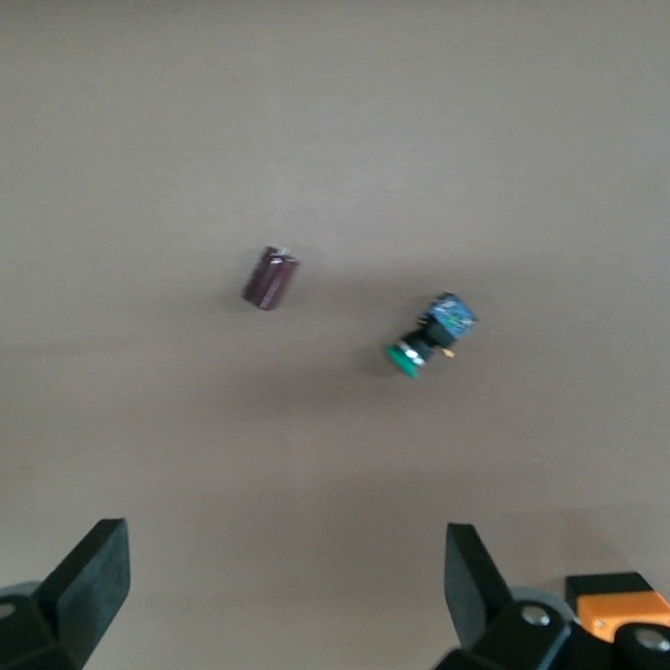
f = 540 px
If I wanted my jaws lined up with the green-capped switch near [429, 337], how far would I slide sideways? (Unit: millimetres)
Right by 104 millimetres.
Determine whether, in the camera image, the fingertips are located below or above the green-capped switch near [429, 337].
Below.
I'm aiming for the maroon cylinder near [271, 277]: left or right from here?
Left.
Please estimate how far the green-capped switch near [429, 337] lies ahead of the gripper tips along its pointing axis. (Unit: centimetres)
32.0 centimetres.
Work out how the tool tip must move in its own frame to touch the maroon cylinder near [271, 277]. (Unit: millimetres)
Left by 35 millimetres, then up by 76 millimetres, then forward by 315 millimetres.
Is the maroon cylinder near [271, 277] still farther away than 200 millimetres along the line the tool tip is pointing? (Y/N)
Y.
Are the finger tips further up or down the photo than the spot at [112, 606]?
Up.
